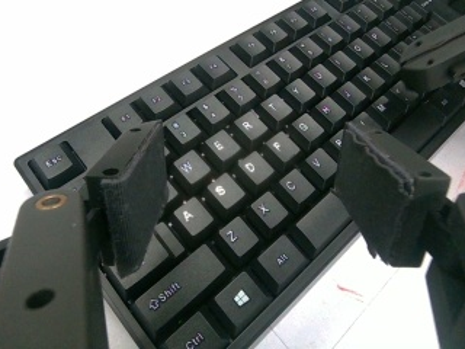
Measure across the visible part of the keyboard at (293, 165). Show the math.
Physical size ~ 12.9 cm
Opposite edges: (214, 49), (348, 244)
Apparent size = sqrt((348 - 214)**2 + (244 - 49)**2) = 237 px
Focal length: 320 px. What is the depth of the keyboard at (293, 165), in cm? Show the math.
Depth = focal length * physical size / apparent size = 320 * 12.9 / 237 = 17.4 cm
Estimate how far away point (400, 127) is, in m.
0.174
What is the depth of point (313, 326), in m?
0.141
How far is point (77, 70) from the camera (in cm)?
19.0
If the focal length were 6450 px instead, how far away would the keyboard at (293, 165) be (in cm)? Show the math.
Depth = focal length * physical size / apparent size = 6450 * 12.9 / 237 = 351.1 cm
